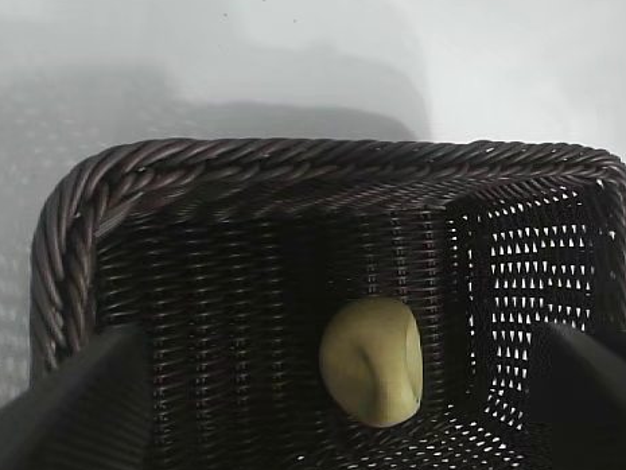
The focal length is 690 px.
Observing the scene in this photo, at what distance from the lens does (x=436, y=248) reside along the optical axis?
404 millimetres

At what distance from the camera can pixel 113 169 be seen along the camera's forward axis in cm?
20.1

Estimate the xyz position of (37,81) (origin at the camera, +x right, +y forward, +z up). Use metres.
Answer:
(-0.118, 0.305, 0.066)

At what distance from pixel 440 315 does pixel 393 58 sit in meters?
0.155

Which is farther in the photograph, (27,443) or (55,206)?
(55,206)

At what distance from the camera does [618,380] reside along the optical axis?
9.8 centimetres

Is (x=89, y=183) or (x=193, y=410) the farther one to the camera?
(x=193, y=410)

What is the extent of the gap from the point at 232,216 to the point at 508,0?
9.98 inches

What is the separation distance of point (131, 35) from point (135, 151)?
144 mm

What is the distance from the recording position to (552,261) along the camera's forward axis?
37.3 centimetres

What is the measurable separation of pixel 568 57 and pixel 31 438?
1.588 ft

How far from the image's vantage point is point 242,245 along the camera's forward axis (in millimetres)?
340

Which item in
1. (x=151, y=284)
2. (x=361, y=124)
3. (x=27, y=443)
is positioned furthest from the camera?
(x=361, y=124)

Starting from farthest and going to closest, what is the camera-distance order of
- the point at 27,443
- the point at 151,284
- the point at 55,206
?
the point at 151,284, the point at 55,206, the point at 27,443

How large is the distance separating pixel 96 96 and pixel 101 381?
245 mm

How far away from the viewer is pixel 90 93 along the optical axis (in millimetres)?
316

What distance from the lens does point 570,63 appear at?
0.490 m

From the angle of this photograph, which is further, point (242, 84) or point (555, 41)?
point (555, 41)

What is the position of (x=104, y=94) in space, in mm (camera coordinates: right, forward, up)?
(-95, 320, 64)

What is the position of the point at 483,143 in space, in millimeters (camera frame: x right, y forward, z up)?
(73, 293, 39)

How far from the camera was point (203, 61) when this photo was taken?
13.61 inches

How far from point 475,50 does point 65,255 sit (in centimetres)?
32.3

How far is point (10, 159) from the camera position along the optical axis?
0.298m
